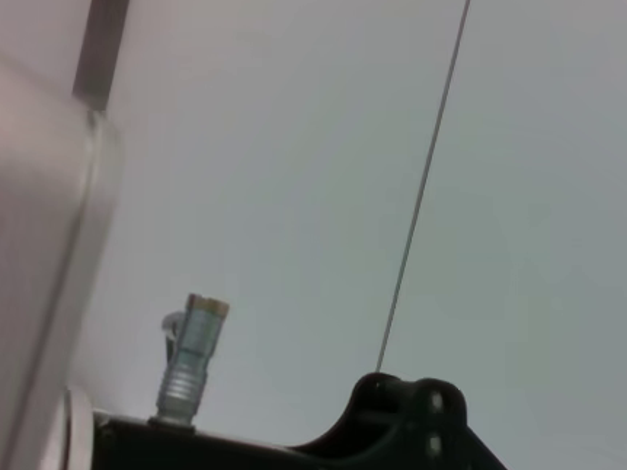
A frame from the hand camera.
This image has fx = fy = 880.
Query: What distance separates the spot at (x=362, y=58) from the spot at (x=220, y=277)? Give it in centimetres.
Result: 20.7 centimetres
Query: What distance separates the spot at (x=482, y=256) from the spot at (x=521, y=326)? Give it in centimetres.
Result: 5.1 centimetres
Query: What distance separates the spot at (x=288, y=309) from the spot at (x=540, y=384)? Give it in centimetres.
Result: 22.1 centimetres
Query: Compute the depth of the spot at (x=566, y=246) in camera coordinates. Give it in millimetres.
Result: 480 millimetres
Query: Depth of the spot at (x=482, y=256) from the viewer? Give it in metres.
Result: 0.520 metres
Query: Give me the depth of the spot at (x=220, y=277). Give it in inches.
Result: 27.7 inches
